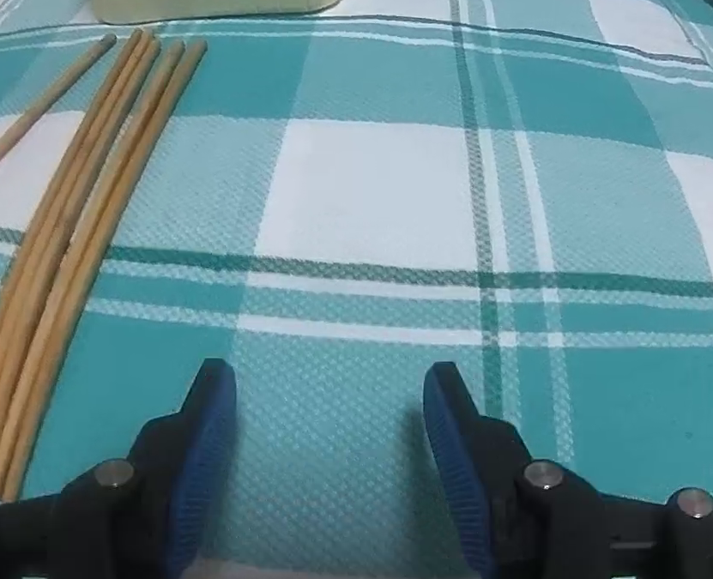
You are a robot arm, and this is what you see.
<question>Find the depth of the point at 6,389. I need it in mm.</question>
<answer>139 mm</answer>
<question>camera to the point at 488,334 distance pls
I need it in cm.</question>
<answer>16.3 cm</answer>
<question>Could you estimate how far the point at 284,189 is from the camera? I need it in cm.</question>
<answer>19.4 cm</answer>
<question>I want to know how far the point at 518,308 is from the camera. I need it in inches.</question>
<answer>6.6 in</answer>
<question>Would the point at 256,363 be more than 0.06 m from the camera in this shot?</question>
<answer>Yep</answer>
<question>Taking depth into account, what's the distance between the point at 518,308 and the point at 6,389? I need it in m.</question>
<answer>0.168 m</answer>
